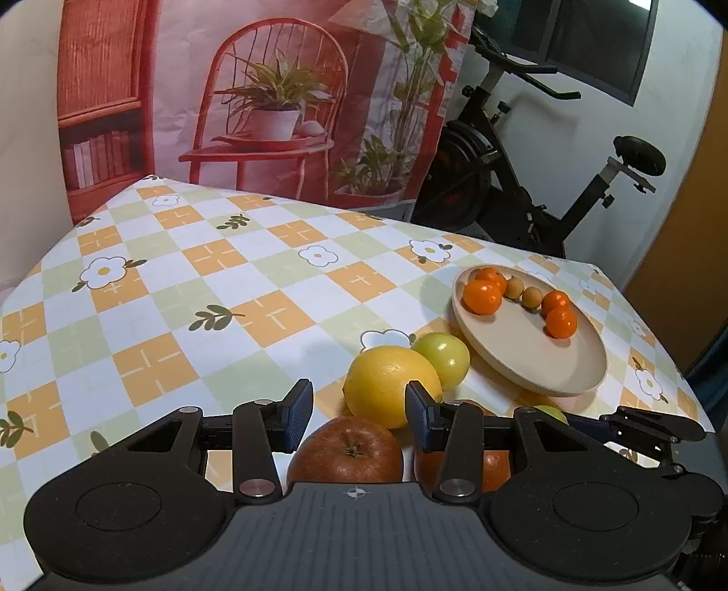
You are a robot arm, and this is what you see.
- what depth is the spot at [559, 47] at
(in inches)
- About 39.7 inches.
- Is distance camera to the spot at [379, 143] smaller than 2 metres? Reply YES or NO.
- YES
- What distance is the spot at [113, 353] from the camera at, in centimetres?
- Close to 21.5 centimetres.
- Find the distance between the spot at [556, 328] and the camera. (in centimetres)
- 32.7 centimetres.
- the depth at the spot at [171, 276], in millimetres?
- Roughly 295 millimetres.
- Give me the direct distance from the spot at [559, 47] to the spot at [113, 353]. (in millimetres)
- Around 1847 millimetres, point to point.
